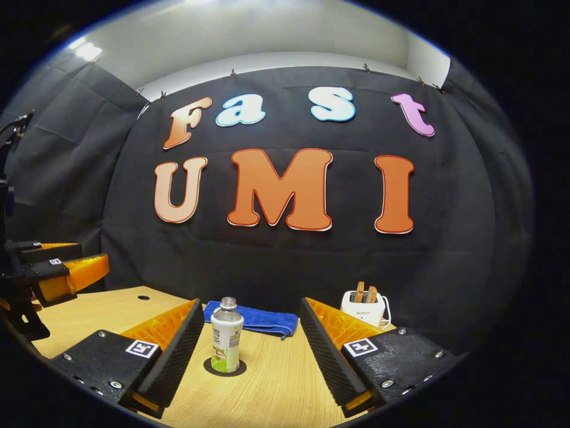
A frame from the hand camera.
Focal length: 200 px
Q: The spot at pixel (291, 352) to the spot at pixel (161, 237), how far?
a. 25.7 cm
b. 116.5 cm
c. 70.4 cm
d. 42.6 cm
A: c. 70.4 cm
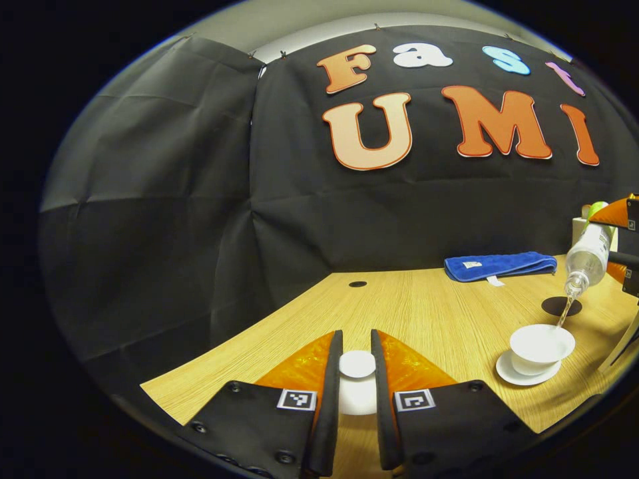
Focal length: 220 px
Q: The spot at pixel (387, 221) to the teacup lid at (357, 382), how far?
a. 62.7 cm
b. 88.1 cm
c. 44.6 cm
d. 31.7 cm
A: a. 62.7 cm
